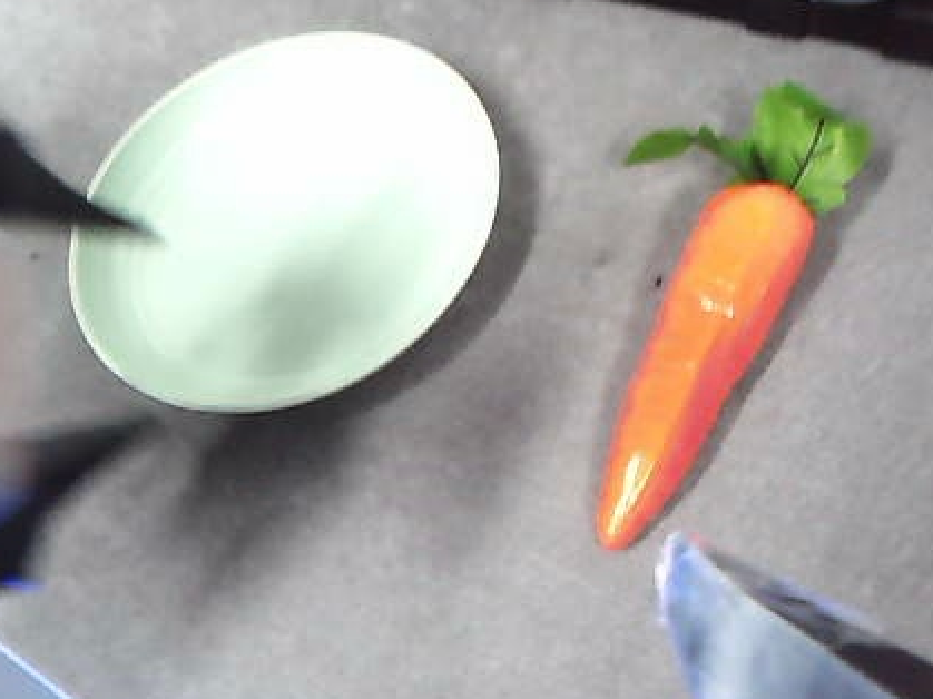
- Is the width of the plate at <315, 181> above 8 centimetres?
- Yep.
- Find the distance between the plate at <315, 181> and the camera. (Unit: cm)
- Around 47.4 centimetres.
